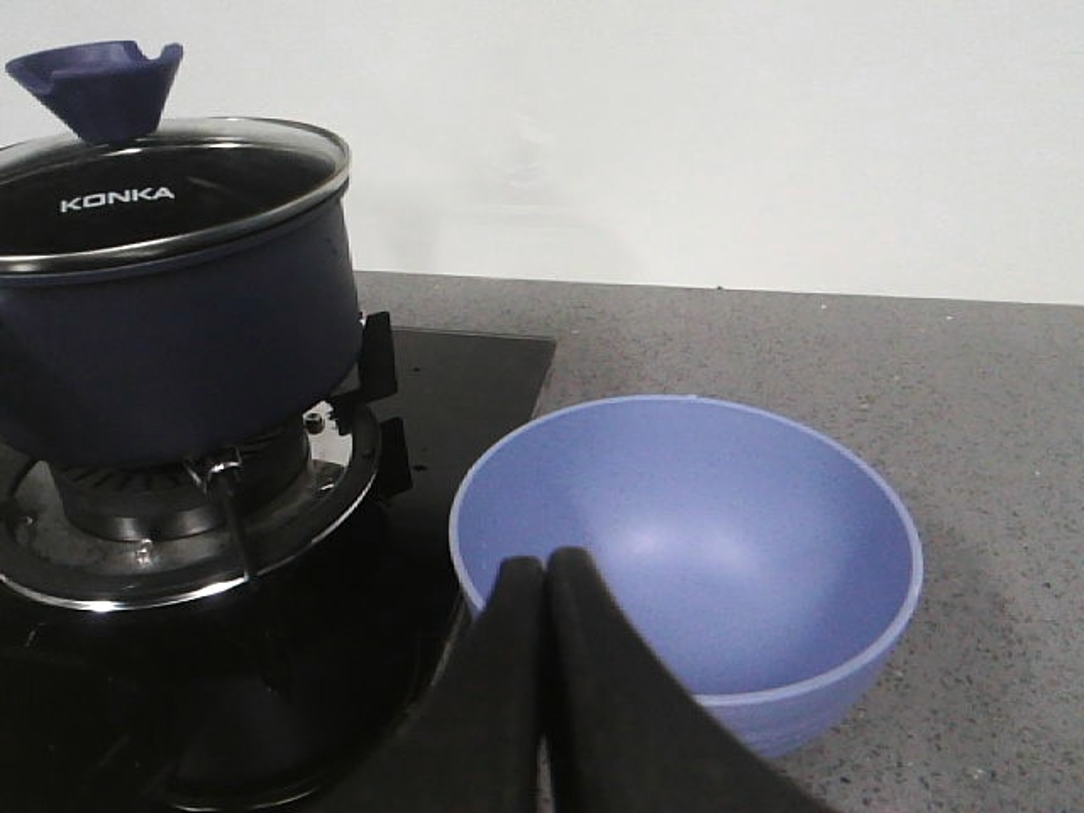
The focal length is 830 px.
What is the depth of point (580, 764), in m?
0.069
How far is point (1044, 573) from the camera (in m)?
0.345
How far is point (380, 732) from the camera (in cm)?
28.4
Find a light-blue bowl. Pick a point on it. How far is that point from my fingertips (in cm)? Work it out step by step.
Where the fingertips would meet: at (553, 614), depth ≈ 11.7 cm
Light-blue bowl: at (757, 554), depth ≈ 33.4 cm
Forward = object depth - fingertip depth = 33.4 - 11.7 = 21.7 cm
Right of the fingertips ≈ 8.3 cm
Down from the fingertips ≈ 3.5 cm
Distance = √(forward² + right² + down²) = √(21.7² + 8.3² + 3.5²) = 23.5 cm
